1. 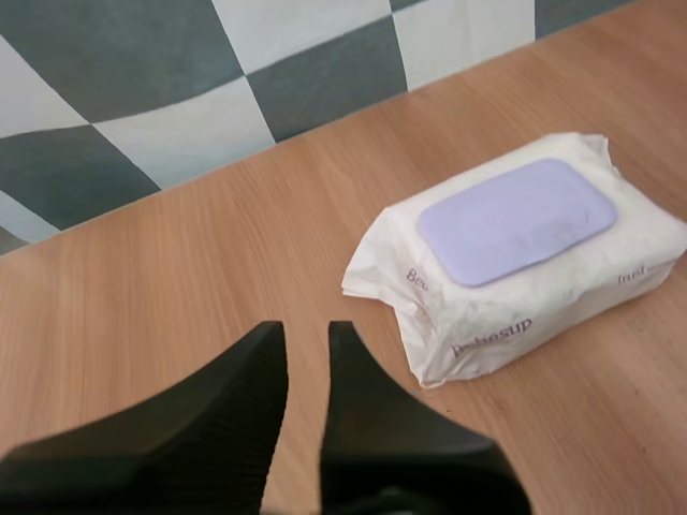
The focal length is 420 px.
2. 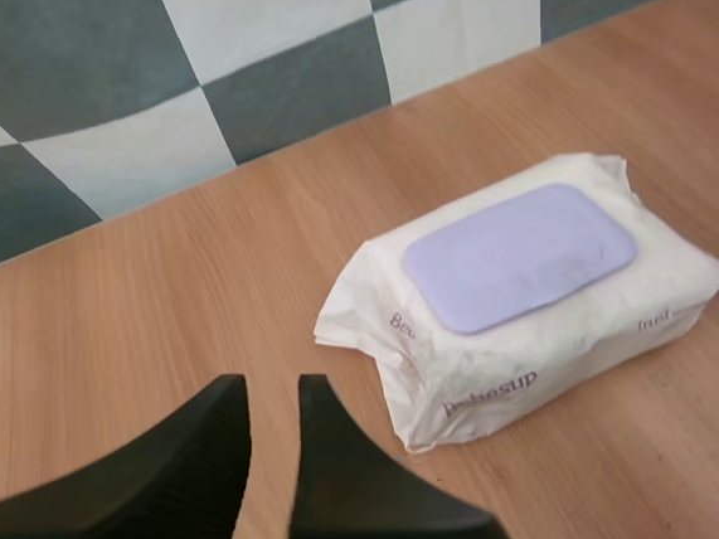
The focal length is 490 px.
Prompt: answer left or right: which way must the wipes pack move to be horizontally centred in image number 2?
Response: left

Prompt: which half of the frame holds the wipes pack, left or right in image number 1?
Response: right

